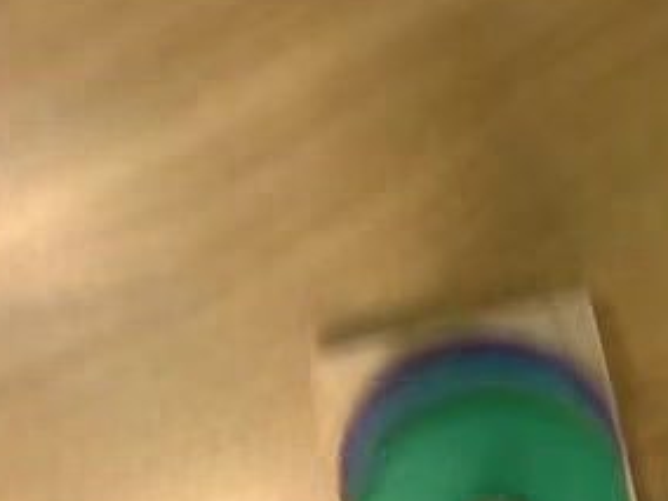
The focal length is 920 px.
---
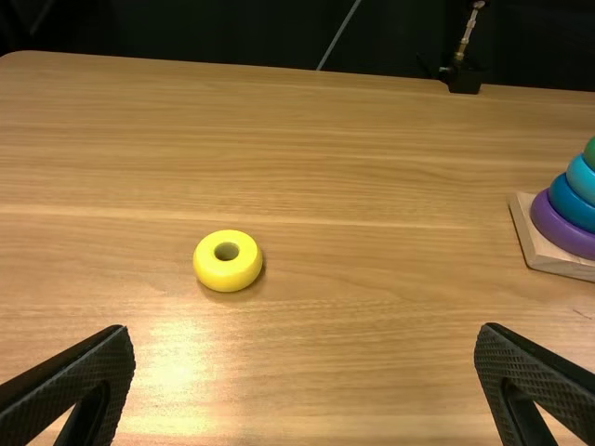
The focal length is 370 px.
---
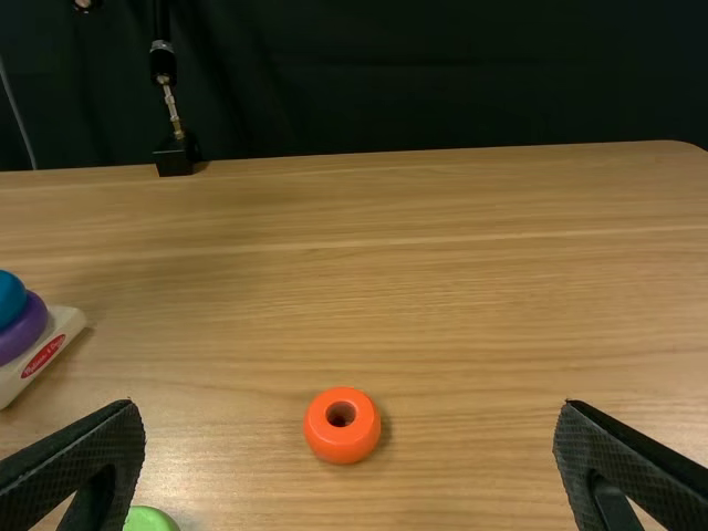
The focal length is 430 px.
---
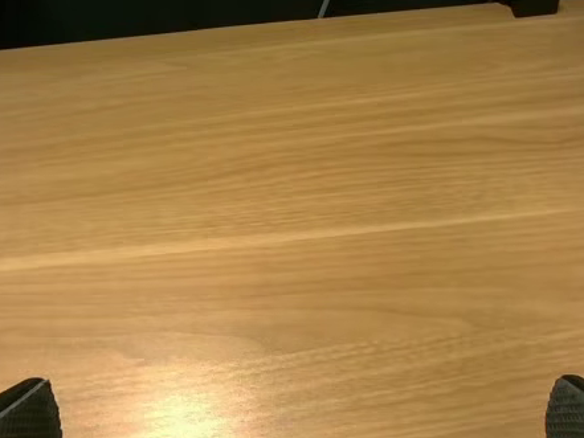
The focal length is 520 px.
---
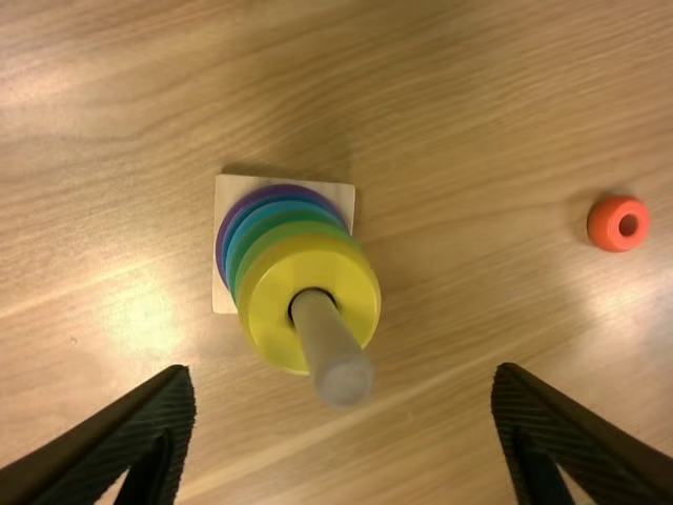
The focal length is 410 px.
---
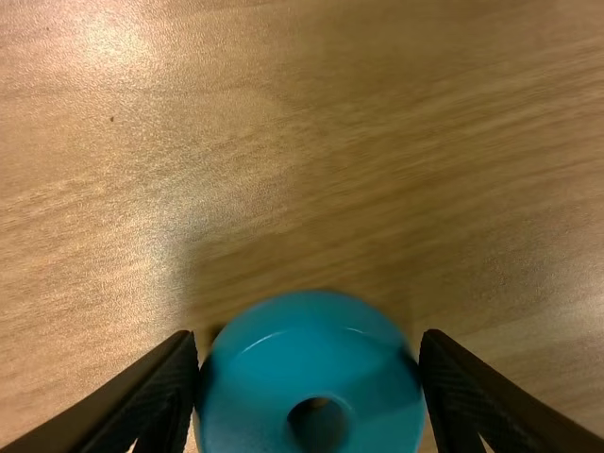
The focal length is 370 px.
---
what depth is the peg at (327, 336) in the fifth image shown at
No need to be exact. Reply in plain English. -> I'd estimate 11 centimeters.
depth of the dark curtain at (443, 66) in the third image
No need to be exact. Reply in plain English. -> The camera is 63 centimeters from the dark curtain at (443, 66) in the third image.
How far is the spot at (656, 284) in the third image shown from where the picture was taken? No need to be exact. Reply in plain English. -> It's roughly 35 centimeters from the lens.
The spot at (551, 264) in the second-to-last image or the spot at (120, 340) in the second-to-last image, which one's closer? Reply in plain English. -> The spot at (120, 340) in the second-to-last image is in front.
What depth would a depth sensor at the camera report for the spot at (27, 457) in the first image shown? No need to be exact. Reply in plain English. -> Maybe 29 centimeters.
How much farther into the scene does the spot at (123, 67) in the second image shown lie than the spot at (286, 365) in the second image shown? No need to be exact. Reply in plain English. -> The spot at (123, 67) in the second image shown is 31 centimeters farther back.
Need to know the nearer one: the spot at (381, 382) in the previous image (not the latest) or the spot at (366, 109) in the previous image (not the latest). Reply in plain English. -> The spot at (366, 109) in the previous image (not the latest) is closer.
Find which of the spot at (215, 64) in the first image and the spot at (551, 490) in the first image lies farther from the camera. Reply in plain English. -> The spot at (215, 64) in the first image is farther.
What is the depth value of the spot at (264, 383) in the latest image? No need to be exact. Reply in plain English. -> Depth: 9 centimeters.
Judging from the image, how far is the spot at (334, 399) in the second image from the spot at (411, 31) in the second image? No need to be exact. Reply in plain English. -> Somewhere around 61 centimeters.
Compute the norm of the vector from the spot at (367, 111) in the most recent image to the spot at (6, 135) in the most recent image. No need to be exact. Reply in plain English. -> Just about 9 centimeters.
